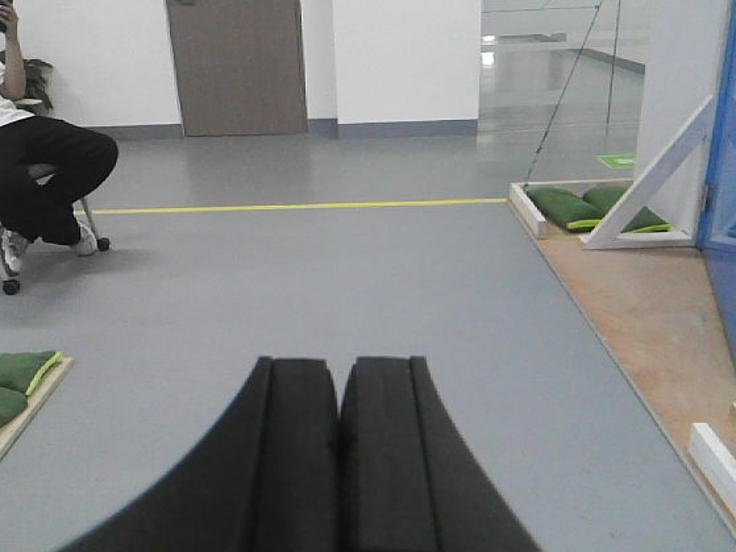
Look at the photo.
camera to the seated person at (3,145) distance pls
Somewhere near 220 centimetres.
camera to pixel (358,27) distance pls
Somewhere near 410 centimetres.
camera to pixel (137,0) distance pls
Somewhere near 423 centimetres.
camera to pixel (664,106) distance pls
Somewhere near 263 centimetres.
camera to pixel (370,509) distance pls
Somewhere near 9 centimetres.
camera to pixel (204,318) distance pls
Somewhere near 210 centimetres.
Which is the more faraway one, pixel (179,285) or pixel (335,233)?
That would be pixel (335,233).
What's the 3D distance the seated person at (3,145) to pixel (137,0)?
Somewhere around 248 centimetres.
